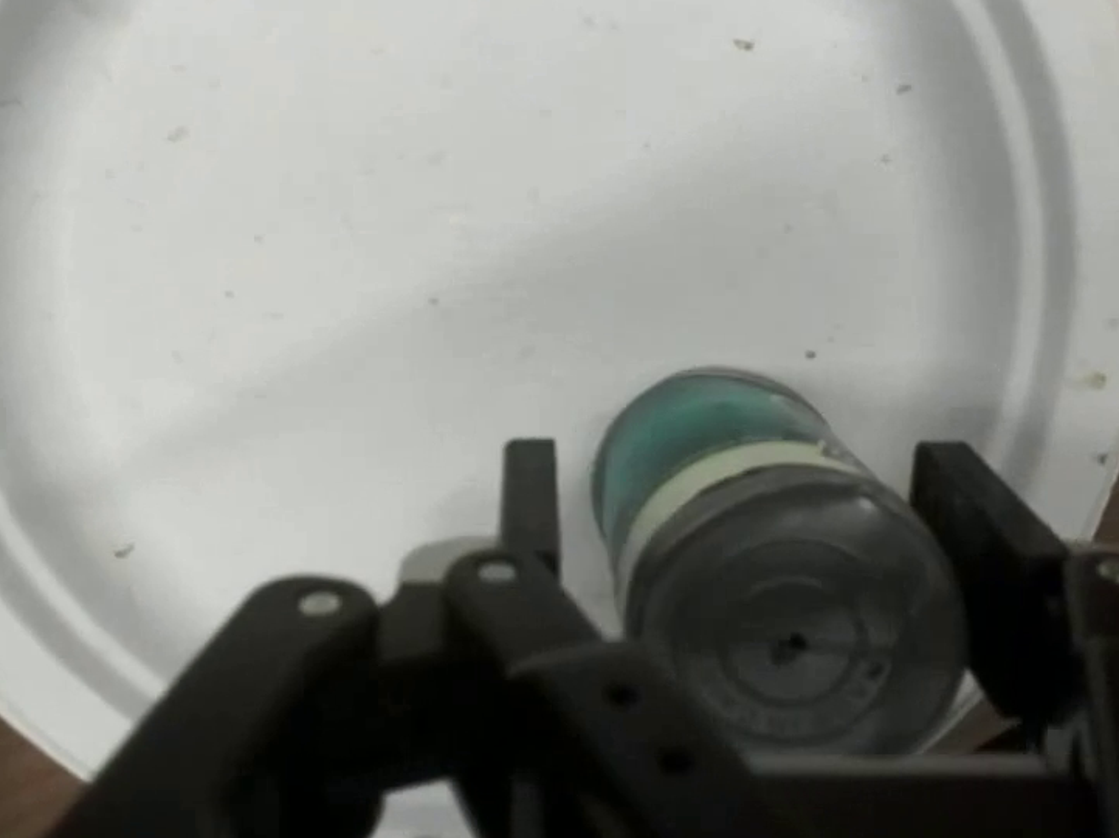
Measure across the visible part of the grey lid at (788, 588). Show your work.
True size ≈ 4.2 cm
Edges: (701, 496), (927, 736)
Size in the image = √((927 − 701)² + (736 − 496)²) = 330 px
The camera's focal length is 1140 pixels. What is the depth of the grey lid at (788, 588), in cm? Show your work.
Depth = focal length × true size / size in the image = 1140 × 4.2 / 330 = 14.5 cm
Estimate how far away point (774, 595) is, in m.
0.143
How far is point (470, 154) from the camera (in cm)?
19.2
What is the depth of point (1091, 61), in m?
0.173
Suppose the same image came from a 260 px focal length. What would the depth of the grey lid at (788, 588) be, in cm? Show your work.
Depth = focal length × true size / size in the image = 260 × 4.2 / 330 = 3.3 cm
